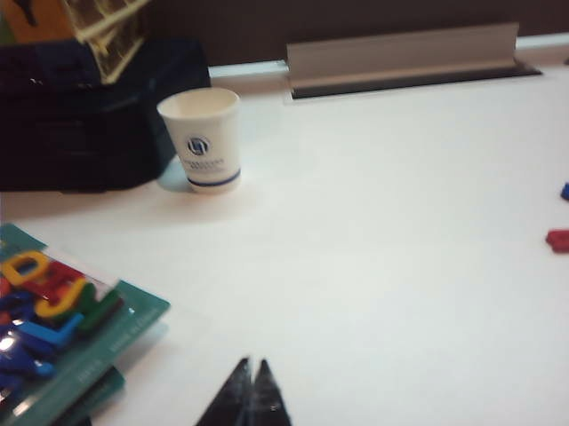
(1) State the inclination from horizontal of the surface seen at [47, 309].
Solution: roughly 4°
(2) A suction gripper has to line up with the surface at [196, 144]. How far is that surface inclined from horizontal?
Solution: roughly 82°
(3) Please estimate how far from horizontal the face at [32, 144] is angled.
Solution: roughly 90°
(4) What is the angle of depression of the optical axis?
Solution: roughly 36°
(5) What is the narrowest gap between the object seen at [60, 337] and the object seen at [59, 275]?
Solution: roughly 17 millimetres
